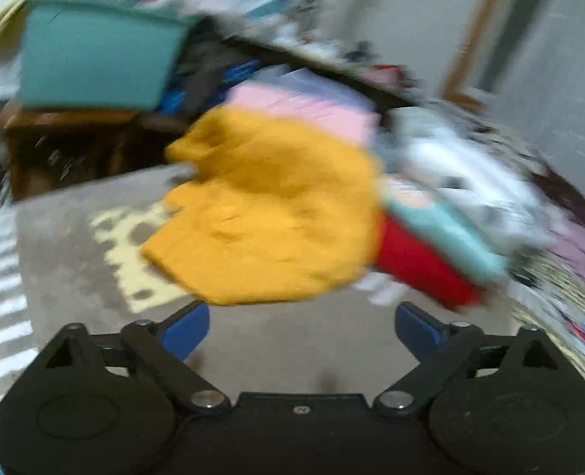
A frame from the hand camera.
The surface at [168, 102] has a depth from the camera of 0.75 meters.
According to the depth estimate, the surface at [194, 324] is 0.12 meters from the camera.
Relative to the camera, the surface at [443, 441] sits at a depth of 0.04 meters.
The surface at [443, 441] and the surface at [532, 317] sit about 0.55 meters from each other.
